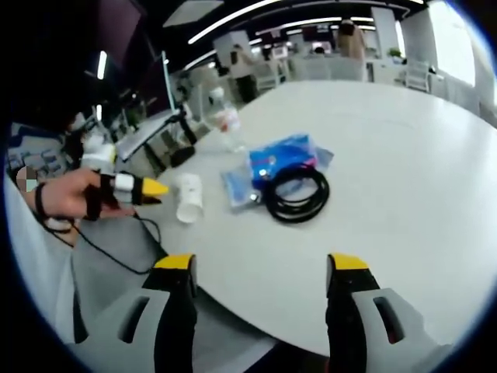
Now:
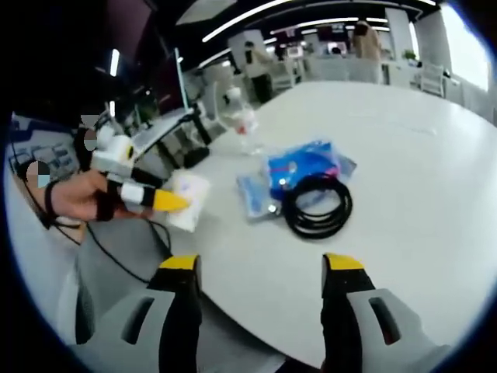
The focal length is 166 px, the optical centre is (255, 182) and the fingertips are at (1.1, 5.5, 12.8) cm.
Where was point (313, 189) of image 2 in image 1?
[292, 178]
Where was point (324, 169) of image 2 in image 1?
[303, 159]
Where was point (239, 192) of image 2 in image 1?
[222, 185]
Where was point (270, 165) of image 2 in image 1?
[251, 158]
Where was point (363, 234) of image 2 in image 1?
[341, 218]
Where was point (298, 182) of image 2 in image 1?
[277, 172]
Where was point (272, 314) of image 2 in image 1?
[259, 298]
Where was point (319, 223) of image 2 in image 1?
[298, 208]
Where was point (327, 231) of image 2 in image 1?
[306, 216]
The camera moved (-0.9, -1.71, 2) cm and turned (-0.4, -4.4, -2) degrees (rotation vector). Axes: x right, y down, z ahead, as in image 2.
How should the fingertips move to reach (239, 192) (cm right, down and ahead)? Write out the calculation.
Same point in image 1: (222, 185)
Lens distortion: small
Corrected for the turn = (222, 185) rotated by (0.4, 4.4, 2) degrees = (235, 183)
Disparity in y = 183 - 192 = -9 px, too small to triangulate
Depth by eye ≈ 33.8 cm
Right of the camera = (x - centre x) * depth / focal length = (239 - 255) * 33.8 / 166 = -3.3 cm
Down from the camera = (y - centre y) * depth / focal length = (192 - 182) * 33.8 / 166 = 2.0 cm
Offset = (right, down, depth) - fingertips = (-3.3, 2.0, 33.8) - (1.1, 5.5, 12.8) = (-4.4, -3.5, 21.0) cm
Between the fingers? no
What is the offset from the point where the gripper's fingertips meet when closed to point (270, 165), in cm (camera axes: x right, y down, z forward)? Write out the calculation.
Same point in image 1: (251, 158)
Lens distortion: small
Corrected for the turn = (251, 158) rotated by (0.4, 4.4, 2) degrees = (265, 157)
Disparity in y = 157 - 165 = -8 px, too small to triangulate
Depth by eye ≈ 29.8 cm
Right of the camera = (x - centre x) * depth / focal length = (270 - 255) * 29.8 / 166 = 2.7 cm
Down from the camera = (y - centre y) * depth / focal length = (165 - 182) * 29.8 / 166 = -3.1 cm
Offset = (right, down, depth) - fingertips = (2.7, -3.1, 29.8) - (1.1, 5.5, 12.8) = (1.6, -8.6, 17.0) cm
Between the fingers? no
